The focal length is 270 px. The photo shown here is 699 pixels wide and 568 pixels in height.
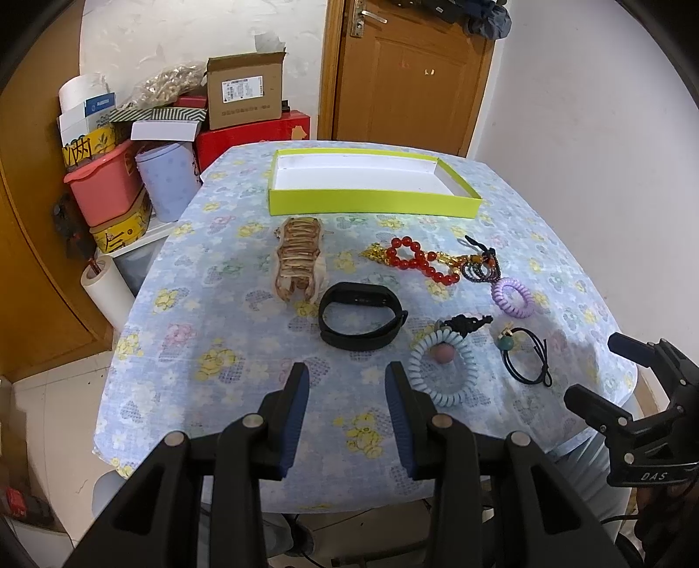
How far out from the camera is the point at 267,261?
242 mm

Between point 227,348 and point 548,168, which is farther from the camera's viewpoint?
point 548,168

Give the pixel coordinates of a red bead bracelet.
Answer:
(419, 260)

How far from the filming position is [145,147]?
0.530 m

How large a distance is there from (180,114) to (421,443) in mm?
882

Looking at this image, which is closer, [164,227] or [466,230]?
[466,230]

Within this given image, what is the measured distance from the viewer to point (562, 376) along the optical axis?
0.600 feet

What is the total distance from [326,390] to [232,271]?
13.9 centimetres

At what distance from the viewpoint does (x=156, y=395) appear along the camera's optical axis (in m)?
0.147

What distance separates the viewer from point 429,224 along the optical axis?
311 millimetres

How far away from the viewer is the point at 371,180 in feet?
1.218

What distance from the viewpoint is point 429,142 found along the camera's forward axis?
1.172 metres

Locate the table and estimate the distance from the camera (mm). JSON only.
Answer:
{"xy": [218, 341], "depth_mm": 183}

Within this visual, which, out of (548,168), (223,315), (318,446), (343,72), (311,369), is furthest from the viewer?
(548,168)

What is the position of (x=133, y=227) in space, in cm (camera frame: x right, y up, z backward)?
(-64.9, 22.2, -61.1)

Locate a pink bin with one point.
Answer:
(104, 188)

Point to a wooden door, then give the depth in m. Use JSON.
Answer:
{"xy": [407, 74], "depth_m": 0.834}

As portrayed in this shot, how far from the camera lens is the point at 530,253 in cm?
30.4

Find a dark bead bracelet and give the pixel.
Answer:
(480, 268)

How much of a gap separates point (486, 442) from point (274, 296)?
18.7 centimetres

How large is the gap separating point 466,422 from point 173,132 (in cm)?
87.0

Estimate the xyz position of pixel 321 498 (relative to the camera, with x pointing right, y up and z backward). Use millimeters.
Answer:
(-14, -112, -121)

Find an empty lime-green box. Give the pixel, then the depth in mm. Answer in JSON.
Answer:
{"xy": [371, 204], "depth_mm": 297}
